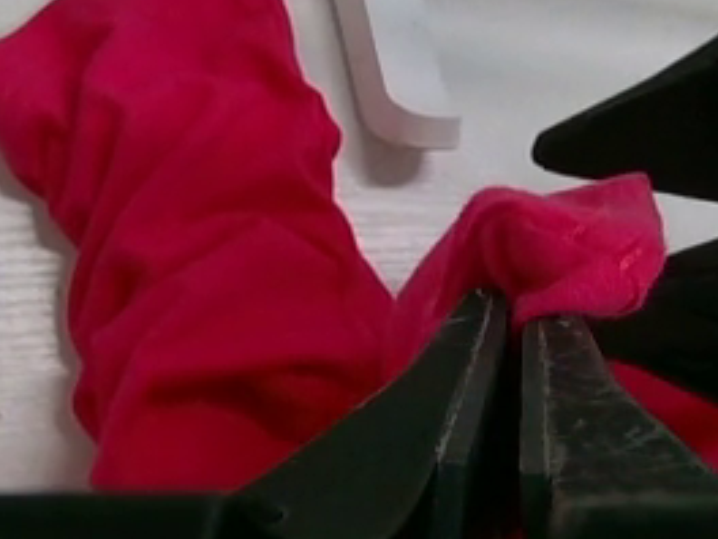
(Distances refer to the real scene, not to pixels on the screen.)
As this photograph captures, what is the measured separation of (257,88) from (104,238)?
80 millimetres

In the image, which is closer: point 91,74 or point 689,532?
point 689,532

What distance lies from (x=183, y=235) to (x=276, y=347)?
45 millimetres

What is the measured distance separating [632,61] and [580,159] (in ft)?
0.591

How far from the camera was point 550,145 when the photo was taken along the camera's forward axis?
34.1 centimetres

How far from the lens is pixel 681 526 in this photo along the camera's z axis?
0.108 ft

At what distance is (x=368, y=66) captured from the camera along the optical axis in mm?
412

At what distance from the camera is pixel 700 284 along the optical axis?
265 mm

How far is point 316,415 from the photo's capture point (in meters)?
0.339

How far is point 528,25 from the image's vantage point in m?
0.477

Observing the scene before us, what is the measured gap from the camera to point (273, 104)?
38.3 cm

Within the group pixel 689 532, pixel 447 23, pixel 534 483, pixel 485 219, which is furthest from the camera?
pixel 447 23

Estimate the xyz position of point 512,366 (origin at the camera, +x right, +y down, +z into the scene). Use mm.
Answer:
(19, 12, 128)

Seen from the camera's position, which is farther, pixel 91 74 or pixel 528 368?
pixel 91 74

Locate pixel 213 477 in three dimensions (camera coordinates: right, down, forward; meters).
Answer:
(-0.040, 0.059, 0.320)

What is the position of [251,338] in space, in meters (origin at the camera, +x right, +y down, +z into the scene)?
(-0.031, 0.020, 0.331)

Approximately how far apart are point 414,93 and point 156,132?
0.106 meters

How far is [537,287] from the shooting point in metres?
0.134

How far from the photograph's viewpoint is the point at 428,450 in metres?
0.091

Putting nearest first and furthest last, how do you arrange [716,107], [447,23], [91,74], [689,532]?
[689,532] → [716,107] → [91,74] → [447,23]

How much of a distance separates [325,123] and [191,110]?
0.049m

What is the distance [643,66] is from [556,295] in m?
0.402

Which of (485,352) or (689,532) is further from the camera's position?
(485,352)
